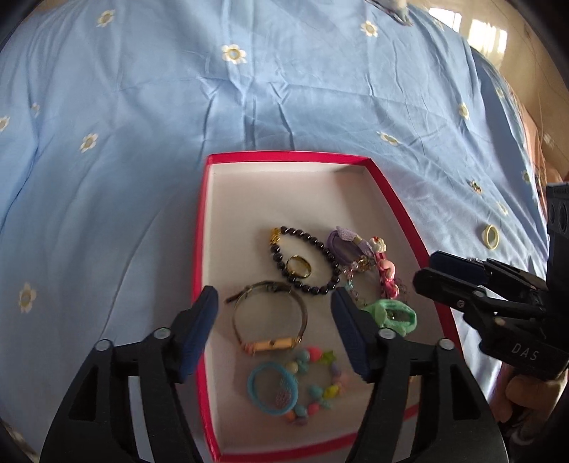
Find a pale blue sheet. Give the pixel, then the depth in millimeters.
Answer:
(142, 142), 299 millimeters

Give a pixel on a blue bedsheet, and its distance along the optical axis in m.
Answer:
[284, 89], 0.342 m

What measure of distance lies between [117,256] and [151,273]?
5.0 cm

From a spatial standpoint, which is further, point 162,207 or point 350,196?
point 350,196

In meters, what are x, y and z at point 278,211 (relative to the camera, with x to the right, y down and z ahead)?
(0.004, -0.024, 0.225)

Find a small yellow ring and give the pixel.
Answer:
(490, 235)

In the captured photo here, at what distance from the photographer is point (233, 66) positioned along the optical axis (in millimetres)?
296

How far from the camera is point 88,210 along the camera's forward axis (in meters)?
0.212

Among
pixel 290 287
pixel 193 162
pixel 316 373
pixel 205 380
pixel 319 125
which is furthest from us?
pixel 319 125

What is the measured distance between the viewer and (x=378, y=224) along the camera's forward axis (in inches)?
9.00

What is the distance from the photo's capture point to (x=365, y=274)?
0.190m

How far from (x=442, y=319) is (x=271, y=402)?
0.168 m

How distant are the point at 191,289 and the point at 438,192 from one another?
1.127 ft

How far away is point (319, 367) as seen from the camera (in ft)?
0.461

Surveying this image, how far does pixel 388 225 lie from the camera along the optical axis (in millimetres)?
227

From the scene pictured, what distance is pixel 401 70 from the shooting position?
335 millimetres

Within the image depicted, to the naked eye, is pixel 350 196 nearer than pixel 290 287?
No

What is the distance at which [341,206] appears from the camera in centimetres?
23.8

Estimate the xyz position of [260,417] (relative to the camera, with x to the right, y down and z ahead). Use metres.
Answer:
(-0.010, 0.129, 0.115)

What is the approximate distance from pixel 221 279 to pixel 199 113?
0.298 m
